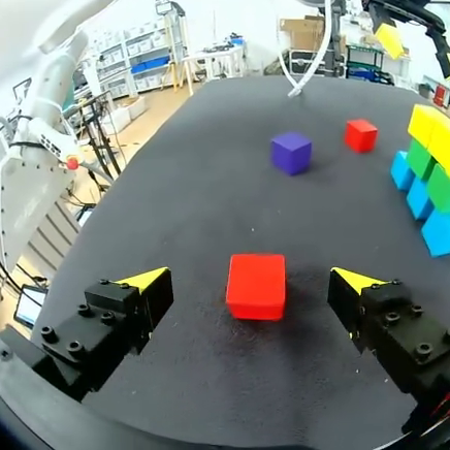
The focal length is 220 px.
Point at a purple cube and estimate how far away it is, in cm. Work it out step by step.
Position in the image: (289, 148)
Endpoints: (271, 153), (310, 153)
Apparent size = 310 - 271 = 39 px
Physical size ≈ 3.9 cm
Depth = focal length * physical size / apparent size = 220 * 3.9 / 39 = 22.0 cm
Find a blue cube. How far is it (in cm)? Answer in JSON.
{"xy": [445, 230], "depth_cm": 12.1}
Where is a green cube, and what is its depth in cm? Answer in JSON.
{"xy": [445, 196], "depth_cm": 12.2}
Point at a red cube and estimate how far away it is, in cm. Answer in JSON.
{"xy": [257, 275], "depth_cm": 10.1}
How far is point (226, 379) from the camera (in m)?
0.089
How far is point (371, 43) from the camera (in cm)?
299.9
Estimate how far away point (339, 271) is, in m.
0.093
